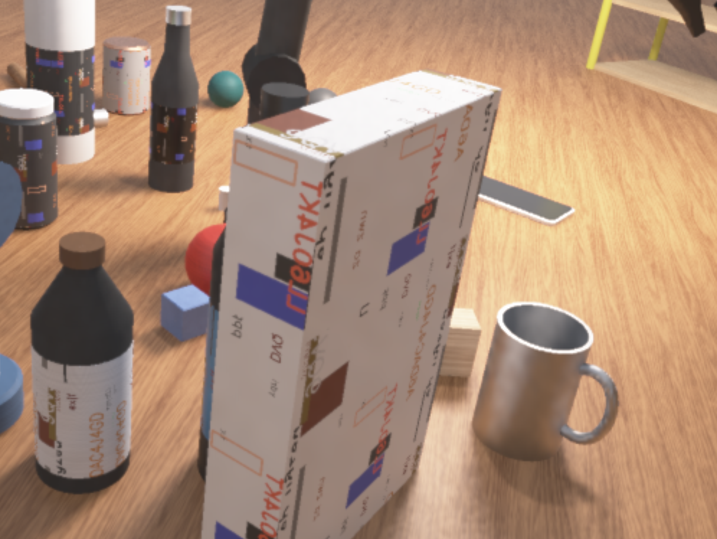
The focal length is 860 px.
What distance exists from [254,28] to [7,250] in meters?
1.222

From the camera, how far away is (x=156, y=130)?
106.9 cm

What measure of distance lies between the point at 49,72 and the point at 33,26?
0.059 meters

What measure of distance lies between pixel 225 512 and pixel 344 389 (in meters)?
0.106

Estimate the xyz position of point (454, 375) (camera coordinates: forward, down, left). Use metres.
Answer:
(0.823, 0.100, -0.090)

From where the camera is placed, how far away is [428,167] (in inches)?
19.65

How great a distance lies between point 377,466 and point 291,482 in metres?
0.130

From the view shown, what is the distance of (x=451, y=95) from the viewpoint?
524 millimetres

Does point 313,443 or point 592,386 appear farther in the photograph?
point 592,386

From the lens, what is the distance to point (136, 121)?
4.344ft

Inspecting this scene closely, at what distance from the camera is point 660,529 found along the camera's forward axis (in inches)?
26.76

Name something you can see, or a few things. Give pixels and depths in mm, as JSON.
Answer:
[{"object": "box", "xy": [333, 322], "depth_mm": 465}, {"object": "bottle", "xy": [62, 38], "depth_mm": 1059}]

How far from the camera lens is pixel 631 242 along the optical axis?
1167 mm

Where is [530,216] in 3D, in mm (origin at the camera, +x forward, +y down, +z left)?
(1187, -72, -233)

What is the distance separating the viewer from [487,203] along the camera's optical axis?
1219 millimetres

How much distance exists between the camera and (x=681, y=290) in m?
1.059
